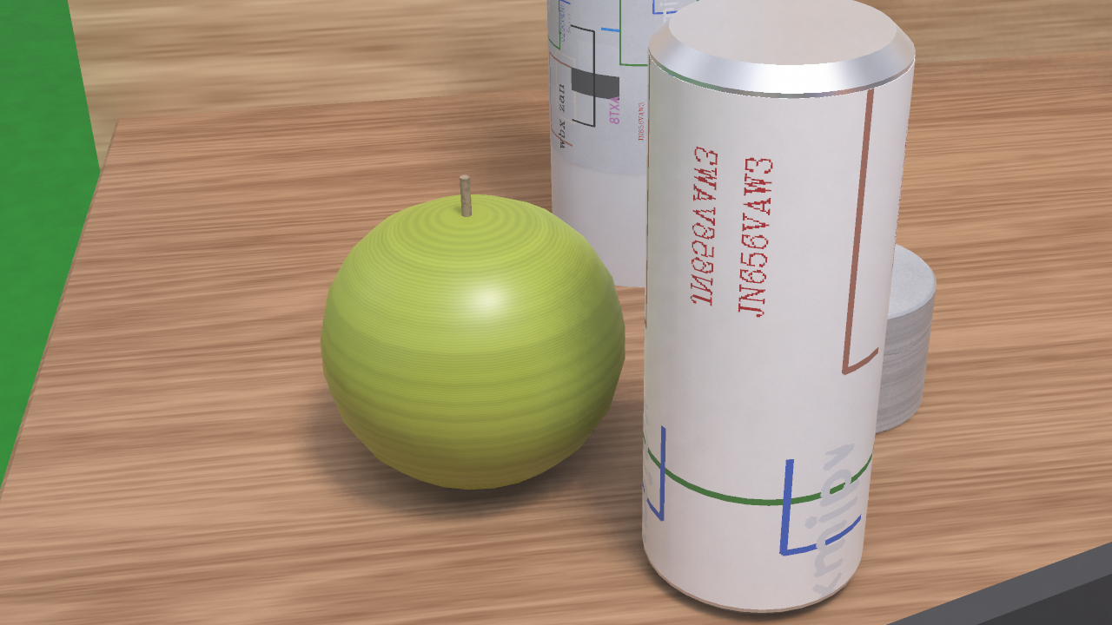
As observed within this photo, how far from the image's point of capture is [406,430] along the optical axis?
35.2cm

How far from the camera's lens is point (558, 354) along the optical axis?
34.9cm

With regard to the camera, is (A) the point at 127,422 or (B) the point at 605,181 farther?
(B) the point at 605,181

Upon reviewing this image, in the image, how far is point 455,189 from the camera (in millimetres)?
546

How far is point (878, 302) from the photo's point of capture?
30.8 centimetres

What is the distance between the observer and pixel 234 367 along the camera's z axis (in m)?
0.440

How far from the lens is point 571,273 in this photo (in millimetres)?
358

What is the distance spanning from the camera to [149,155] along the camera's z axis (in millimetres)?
578

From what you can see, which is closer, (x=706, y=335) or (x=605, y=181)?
(x=706, y=335)

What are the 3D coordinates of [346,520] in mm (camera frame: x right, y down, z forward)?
(-53, 53, 376)

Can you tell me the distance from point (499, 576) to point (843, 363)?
0.102 m

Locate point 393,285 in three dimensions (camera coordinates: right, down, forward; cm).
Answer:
(-3.8, -0.6, 35.0)

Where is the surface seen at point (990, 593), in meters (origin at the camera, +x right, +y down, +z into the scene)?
(0.069, 0.045, 0.235)

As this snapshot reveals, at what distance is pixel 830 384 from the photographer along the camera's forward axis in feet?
1.012

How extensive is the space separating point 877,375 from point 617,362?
73 mm

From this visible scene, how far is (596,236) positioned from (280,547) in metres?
0.158

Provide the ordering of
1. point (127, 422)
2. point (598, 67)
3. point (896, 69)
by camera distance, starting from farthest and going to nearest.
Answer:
point (598, 67) > point (127, 422) > point (896, 69)

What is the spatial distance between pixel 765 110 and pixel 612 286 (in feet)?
0.348

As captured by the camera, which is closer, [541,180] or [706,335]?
[706,335]

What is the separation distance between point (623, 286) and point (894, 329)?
11.4cm

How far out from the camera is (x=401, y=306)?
1.139 ft

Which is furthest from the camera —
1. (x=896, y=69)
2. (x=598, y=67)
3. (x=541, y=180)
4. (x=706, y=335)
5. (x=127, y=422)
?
(x=541, y=180)

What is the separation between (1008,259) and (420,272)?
0.231 metres
